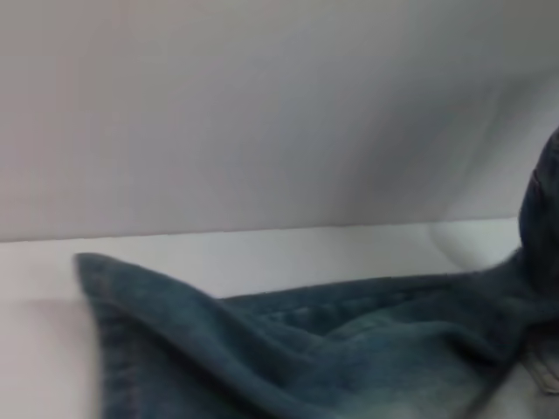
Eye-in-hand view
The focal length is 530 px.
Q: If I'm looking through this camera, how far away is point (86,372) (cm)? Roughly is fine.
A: 25 cm
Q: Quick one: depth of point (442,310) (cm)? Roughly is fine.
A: 32 cm
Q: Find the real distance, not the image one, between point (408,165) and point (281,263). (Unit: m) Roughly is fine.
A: 0.11 m
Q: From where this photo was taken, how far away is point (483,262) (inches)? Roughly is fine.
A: 15 in
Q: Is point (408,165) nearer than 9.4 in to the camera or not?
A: Nope
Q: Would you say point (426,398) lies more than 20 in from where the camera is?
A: Nope
